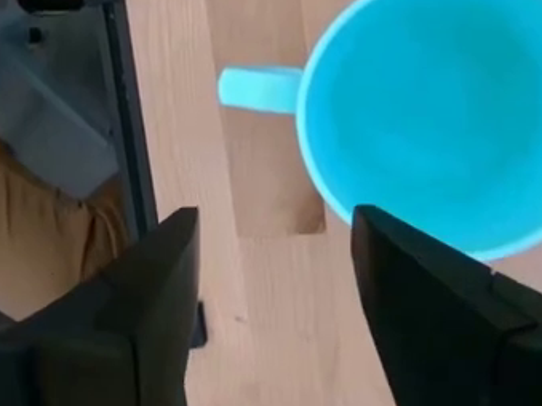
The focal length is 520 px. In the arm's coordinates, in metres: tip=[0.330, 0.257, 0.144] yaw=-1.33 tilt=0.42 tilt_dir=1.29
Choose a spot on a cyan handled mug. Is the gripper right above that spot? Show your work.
Cyan handled mug: pixel (454, 101)
Going straight down, the gripper lands at: (323, 177)
Offset right in the picture ≈ 0.039 m
Offset up in the picture ≈ 0.019 m
Picture right, in the arm's axes = (cos(yaw), sin(yaw)) = (cos(-1.33), sin(-1.33)) = (0.238, -0.971)
Picture up, in the arm's axes = (-sin(yaw), cos(yaw)) = (0.971, 0.238)
Move = offset right × picture right + offset up × picture up = 0.039 × (0.238, -0.971) + 0.019 × (0.971, 0.238) = (0.028, -0.033) m
Goal = tip + move = (0.330, 0.257) + (0.028, -0.033) = (0.358, 0.224) m
Distance to move = √(0.028² + (-0.033)²) = 0.043 m
Lined up (within 0.02 m)? 0.043 ≥ 0.02, so no
